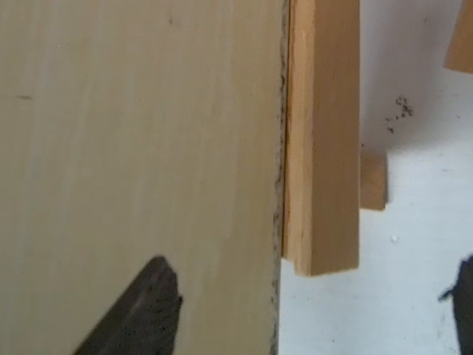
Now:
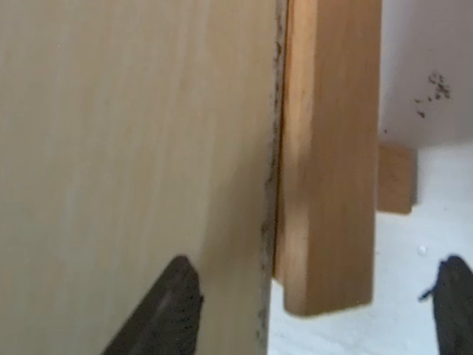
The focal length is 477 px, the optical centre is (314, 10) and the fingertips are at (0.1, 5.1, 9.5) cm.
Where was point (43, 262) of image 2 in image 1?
[124, 241]
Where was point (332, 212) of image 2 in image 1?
[327, 201]
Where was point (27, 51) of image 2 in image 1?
[110, 87]
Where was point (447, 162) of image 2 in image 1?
[411, 166]
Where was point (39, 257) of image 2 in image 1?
[121, 238]
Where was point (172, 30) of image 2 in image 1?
[209, 69]
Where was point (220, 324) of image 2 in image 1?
[241, 296]
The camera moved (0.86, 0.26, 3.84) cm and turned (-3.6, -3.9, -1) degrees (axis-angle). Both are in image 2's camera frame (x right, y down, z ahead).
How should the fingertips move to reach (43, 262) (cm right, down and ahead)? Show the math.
Same point in image 1: (124, 241)
Lens distortion: small
Without the rotation = (124, 241) rotated by (3.6, 3.9, 1) degrees = (162, 197)
Disparity in x = 162 − 43 = 119 px
Pixels from centre = 162 − 314 = -152 px
Depth = (focal length × move right − pixels from centre × move ahead) ÷ disparity = (477 × 0.86 − (-152) × 3.84) ÷ 119 = (410.22 − (-583.68)) ÷ 119 = 993.9 ÷ 119 = 8.4 cm
Right of the camera ≈ -4.8 cm
Down from the camera ≈ 4.1 cm
From the fingertips = (right, down, depth) − fingertips = (-4.8, 4.1, 8.4) − (0.1, 5.1, 9.5) = (-4.9, -1.0, -1.1) cm
Between the fingers? maybe
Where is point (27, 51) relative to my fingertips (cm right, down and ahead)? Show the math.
Same point in image 1: (110, 87)
Lens distortion: small
Without the rotation = (110, 87) rotated by (3.6, 3.9, 1) degrees = (148, 52)
Disparity in x = 148 − 27 = 121 px
Pixels from centre = 148 − 314 = -166 px
Depth = (focal length × move right − pixels from centre × move ahead) ÷ disparity = (477 × 0.86 − (-166) × 3.84) ÷ 121 = (410.22 − (-637.44)) ÷ 121 = 1047.66 ÷ 121 = 8.7 cm
Right of the camera = (x − centre x) × depth ÷ focal length = (27 − 314) × 8.7 ÷ 477 = -5.2 cm
Down from the camera = (y − centre y) × depth ÷ focal length = (51 − 10) × 8.7 ÷ 477 = 0.7 cm
From the fingertips = (right, down, depth) − fingertips = (-5.2, 0.7, 8.7) − (0.1, 5.1, 9.5) = (-5.3, -4.4, -0.8) cm
Between the fingers? no
